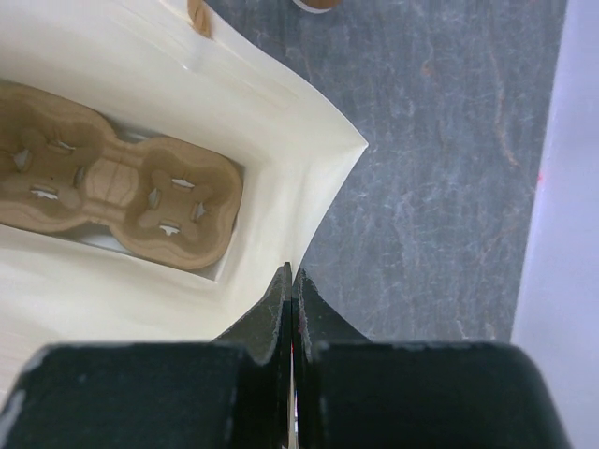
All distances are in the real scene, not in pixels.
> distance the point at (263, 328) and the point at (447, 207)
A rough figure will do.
Around 49 cm.
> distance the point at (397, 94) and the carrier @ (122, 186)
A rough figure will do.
Around 35 cm.
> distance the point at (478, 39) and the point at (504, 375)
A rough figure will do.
Around 61 cm.
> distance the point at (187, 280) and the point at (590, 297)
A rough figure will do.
Around 55 cm.
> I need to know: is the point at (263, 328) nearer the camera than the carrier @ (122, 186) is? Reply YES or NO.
YES.
